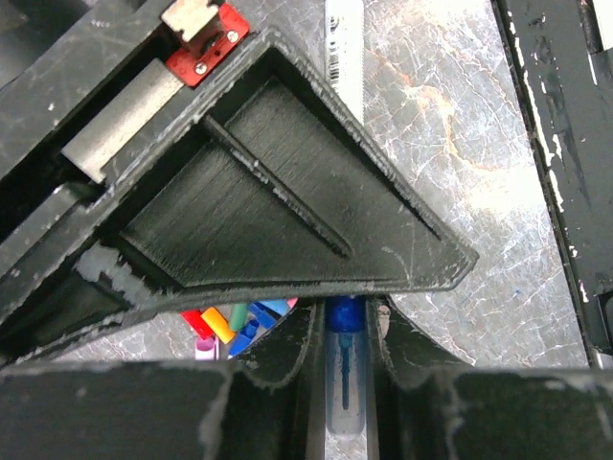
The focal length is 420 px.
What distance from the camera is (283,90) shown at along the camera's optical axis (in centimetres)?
10.0

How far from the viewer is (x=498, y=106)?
25.6 centimetres

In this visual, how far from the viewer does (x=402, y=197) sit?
4.13 inches

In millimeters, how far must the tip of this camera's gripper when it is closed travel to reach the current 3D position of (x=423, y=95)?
172

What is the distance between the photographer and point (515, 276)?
0.919 feet

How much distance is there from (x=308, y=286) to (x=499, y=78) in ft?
0.728

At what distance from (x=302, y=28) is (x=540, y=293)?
0.247 metres

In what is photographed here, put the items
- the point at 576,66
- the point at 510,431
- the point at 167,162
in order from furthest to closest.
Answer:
the point at 576,66 > the point at 167,162 > the point at 510,431

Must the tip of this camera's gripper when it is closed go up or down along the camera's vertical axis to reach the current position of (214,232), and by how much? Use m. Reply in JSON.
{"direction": "up", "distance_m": 0.018}

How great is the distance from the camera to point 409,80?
0.266m

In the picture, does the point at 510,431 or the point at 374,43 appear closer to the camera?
the point at 510,431

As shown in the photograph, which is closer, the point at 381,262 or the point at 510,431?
the point at 510,431

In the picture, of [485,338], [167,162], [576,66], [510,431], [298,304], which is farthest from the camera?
[485,338]

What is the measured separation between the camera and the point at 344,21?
0.438ft

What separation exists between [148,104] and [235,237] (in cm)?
3.4

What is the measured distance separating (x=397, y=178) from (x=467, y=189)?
0.635 feet

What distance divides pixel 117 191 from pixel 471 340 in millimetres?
283

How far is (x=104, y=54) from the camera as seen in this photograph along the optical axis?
82mm

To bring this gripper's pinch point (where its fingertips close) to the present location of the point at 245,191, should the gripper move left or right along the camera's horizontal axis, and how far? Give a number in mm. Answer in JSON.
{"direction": "left", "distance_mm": 29}

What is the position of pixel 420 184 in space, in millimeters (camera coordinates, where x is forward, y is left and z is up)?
(281, -80, 32)

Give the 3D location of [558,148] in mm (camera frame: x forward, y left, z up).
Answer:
(252, -164, 54)

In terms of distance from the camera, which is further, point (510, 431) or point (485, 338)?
point (485, 338)

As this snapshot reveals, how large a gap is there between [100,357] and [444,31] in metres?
0.398

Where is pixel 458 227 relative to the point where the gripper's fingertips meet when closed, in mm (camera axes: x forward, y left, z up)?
(133, -92, 21)

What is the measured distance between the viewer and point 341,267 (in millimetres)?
107

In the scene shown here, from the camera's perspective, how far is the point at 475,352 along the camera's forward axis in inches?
11.86

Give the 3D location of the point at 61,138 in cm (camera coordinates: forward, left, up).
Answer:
(8.9, 4.9, 1.8)
